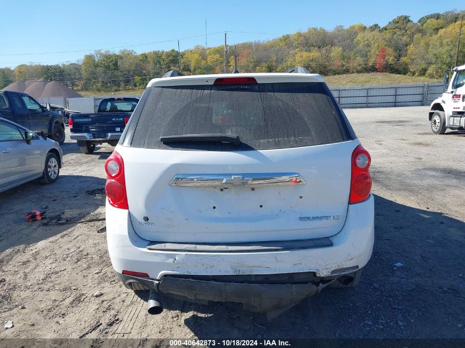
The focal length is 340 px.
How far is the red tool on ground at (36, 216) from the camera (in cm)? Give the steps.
Endpoints: (25, 217), (46, 212)
True span: about 32.4 cm
Span in pixels = sqrt((46 - 25)^2 + (217 - 212)^2) = 22 px
Distance = focal length * true span / span in pixels = 340 * 32.4 / 22 = 500.7 cm
